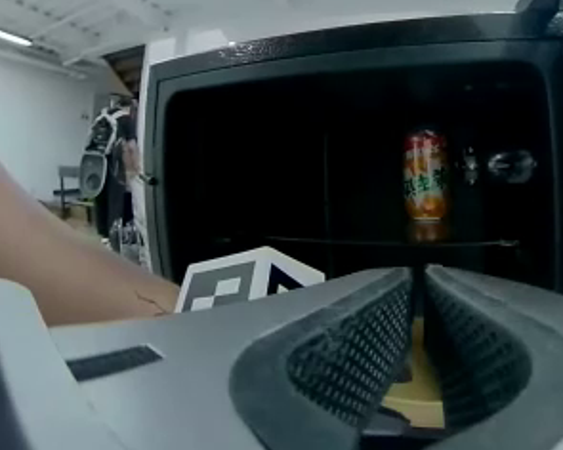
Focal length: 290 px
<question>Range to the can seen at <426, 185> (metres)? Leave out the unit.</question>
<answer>0.320</answer>
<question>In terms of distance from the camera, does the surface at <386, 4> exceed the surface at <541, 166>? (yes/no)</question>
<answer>yes</answer>
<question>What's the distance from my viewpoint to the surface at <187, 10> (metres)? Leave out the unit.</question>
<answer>3.896</answer>
